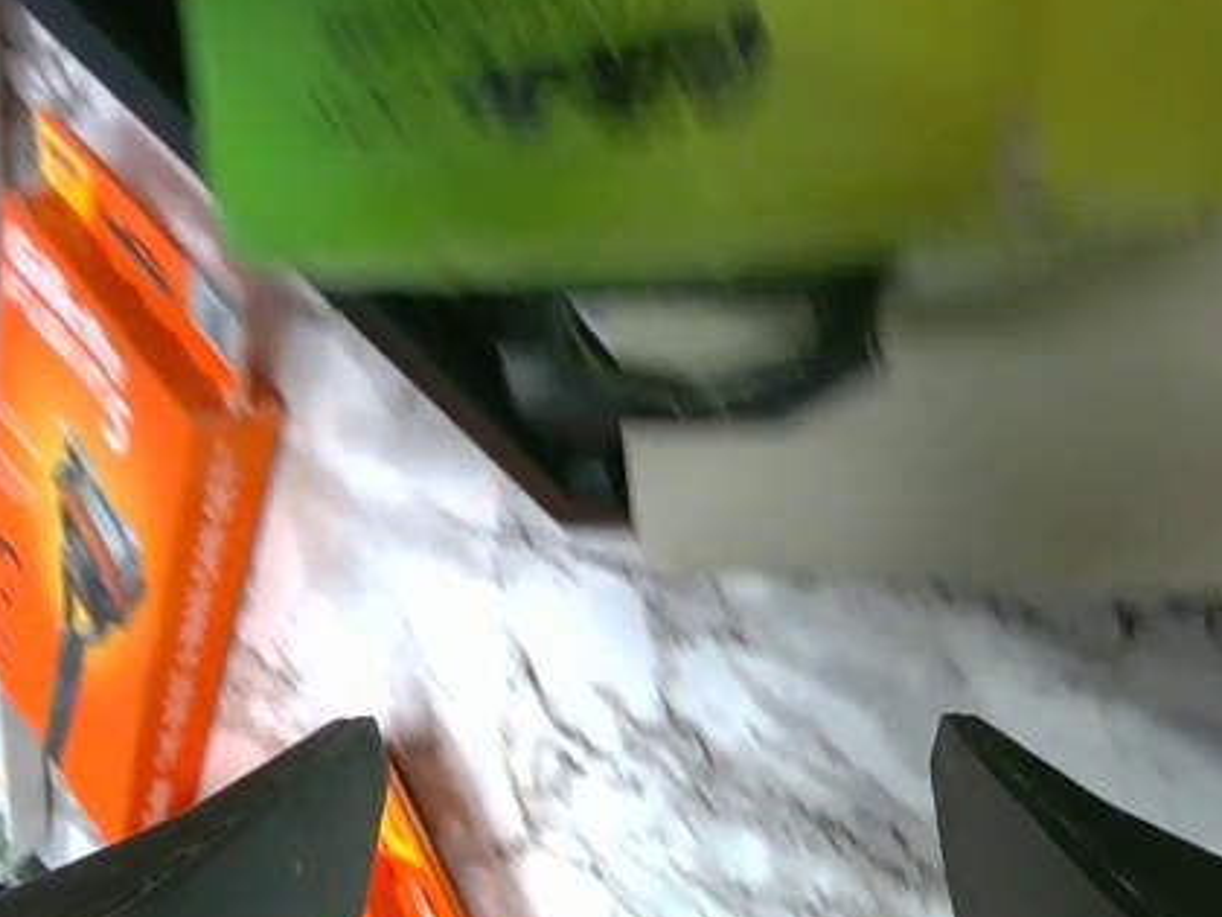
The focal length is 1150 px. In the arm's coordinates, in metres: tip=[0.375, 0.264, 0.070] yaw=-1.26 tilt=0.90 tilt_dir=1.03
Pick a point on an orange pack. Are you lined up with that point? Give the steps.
Orange pack: pixel (132, 441)
Where the gripper would land if lowered straight down: (864, 653)
Offset right in the image ≈ -0.197 m
Offset up in the image ≈ 0.025 m
Image right, in the arm's axes = (cos(yaw), sin(yaw)) = (cos(-1.26), sin(-1.26)) = (0.306, -0.952)
Image up, in the arm's axes = (-sin(yaw), cos(yaw)) = (0.952, 0.306)
Move = offset right × image right + offset up × image up = -0.197 × (0.306, -0.952) + 0.025 × (0.952, 0.306) = (-0.036, 0.195) m
New position = tip + move = (0.375, 0.264) + (-0.036, 0.195) = (0.339, 0.459) m
Distance to move = √((-0.036)² + 0.195²) = 0.198 m
Lined up (within 0.02 m)? 0.198 ≥ 0.02, so no
